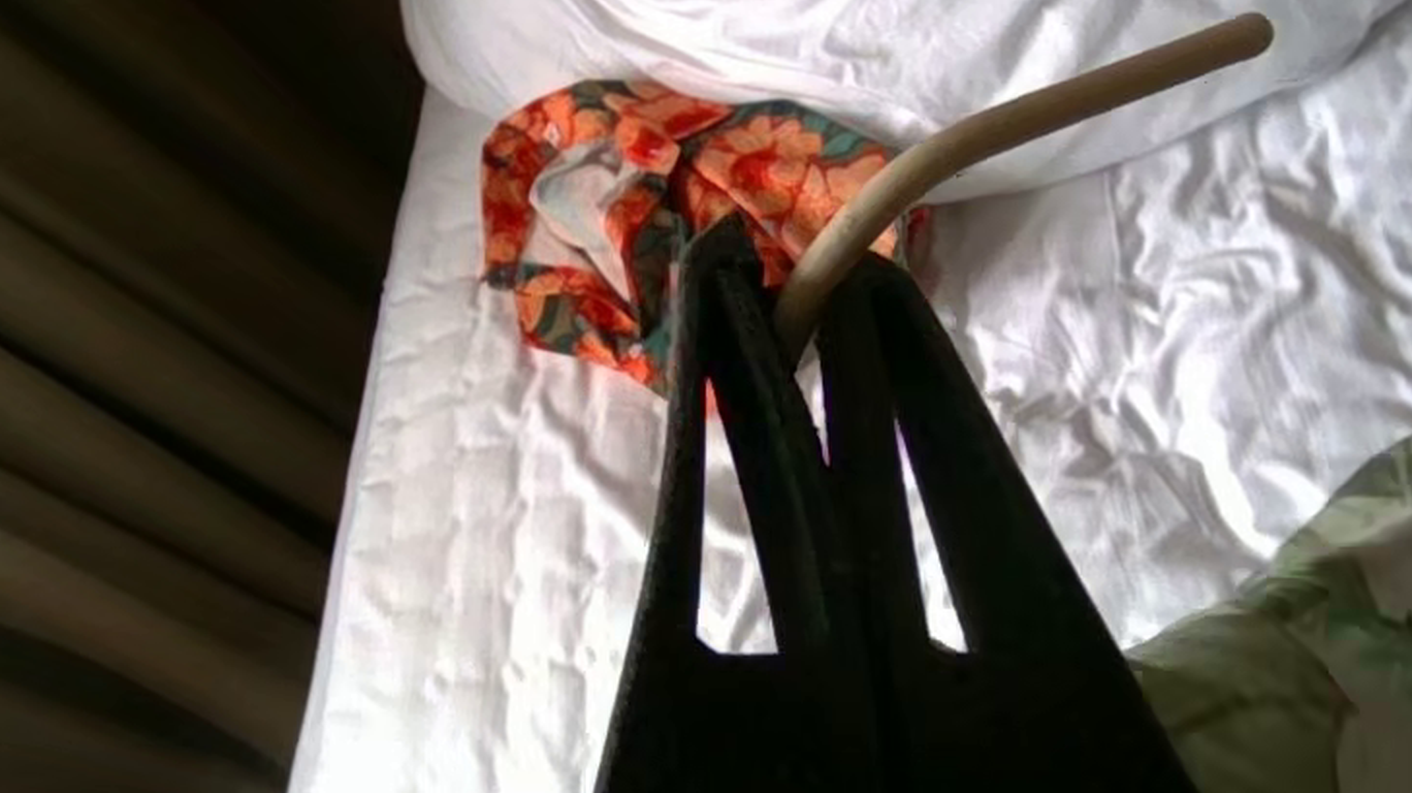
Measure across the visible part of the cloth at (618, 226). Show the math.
True size ≈ 26.2 cm
Edge pixels: (524, 336), (725, 104)
Size in pixels = √((725 - 524)² + (336 - 104)²) = 307 px
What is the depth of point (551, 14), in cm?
107.1
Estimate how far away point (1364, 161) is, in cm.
78.3
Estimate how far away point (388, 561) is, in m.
1.02
